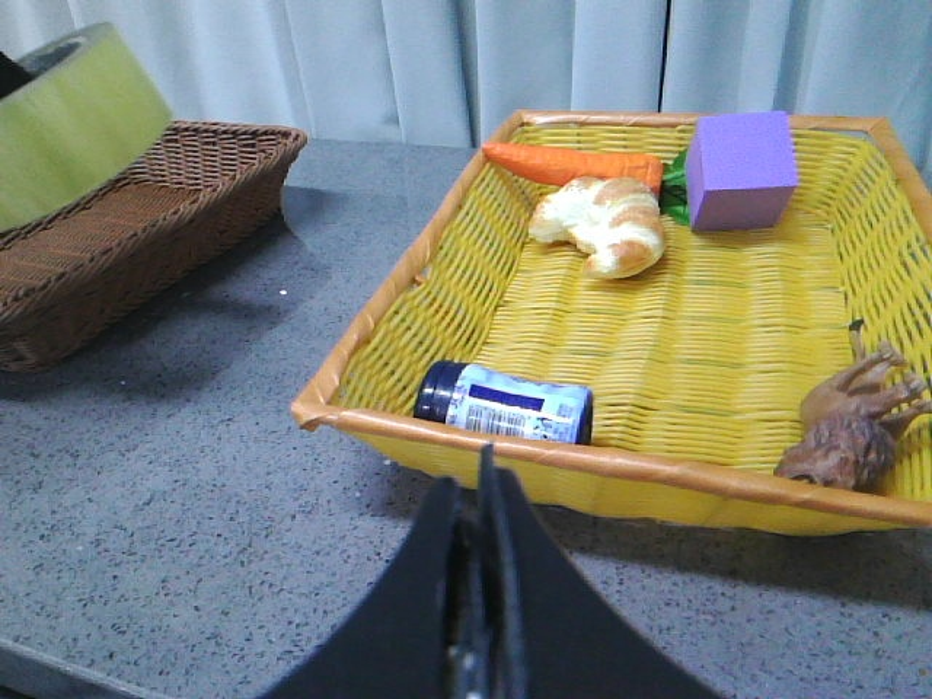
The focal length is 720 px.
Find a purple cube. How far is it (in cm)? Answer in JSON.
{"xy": [743, 178], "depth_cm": 48.2}
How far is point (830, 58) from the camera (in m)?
0.626
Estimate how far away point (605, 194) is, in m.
0.496
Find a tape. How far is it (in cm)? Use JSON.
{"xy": [92, 112], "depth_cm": 31.6}
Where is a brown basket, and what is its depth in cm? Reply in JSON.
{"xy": [85, 262], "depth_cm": 43.9}
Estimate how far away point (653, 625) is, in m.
0.286
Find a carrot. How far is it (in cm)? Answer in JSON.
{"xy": [542, 163], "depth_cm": 52.9}
